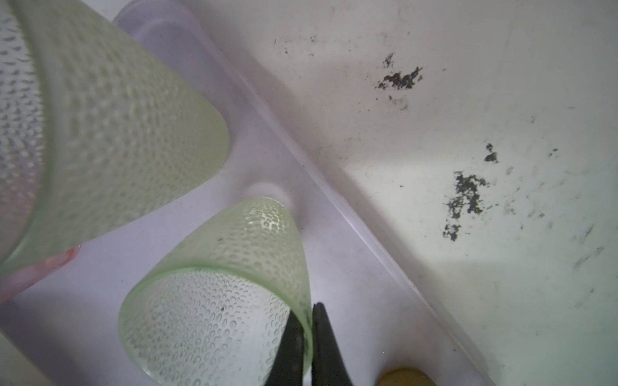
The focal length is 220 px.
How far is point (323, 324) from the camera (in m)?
0.079
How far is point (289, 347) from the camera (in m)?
0.069
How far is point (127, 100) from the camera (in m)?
0.060
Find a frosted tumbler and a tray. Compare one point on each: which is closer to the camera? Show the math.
Frosted tumbler: pixel (202, 319), depth: about 11.0 cm
Tray: pixel (59, 319), depth: about 17.6 cm
Depths: 11.0 < 17.6
Closer: frosted tumbler
